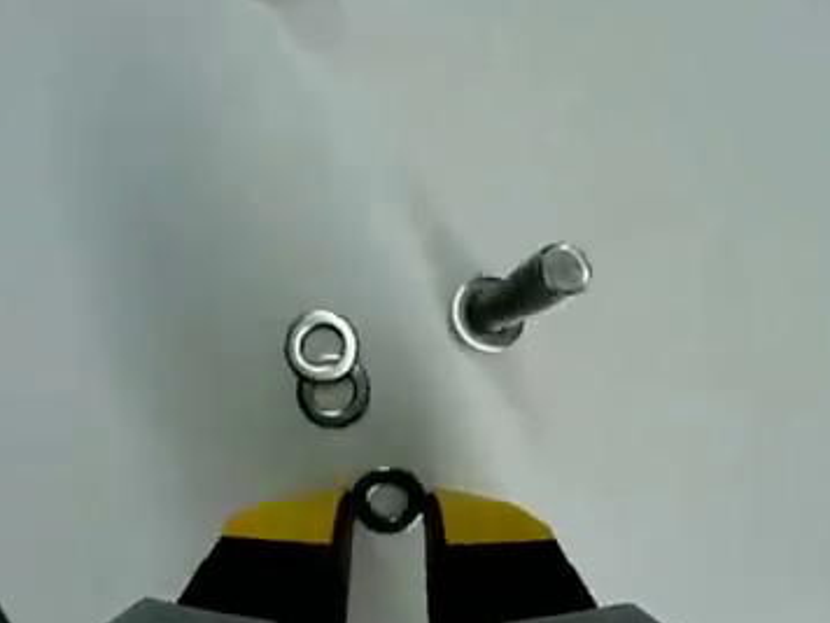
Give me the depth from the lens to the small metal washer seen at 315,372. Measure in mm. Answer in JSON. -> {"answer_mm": 126}
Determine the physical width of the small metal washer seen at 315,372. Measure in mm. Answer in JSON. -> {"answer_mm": 18}
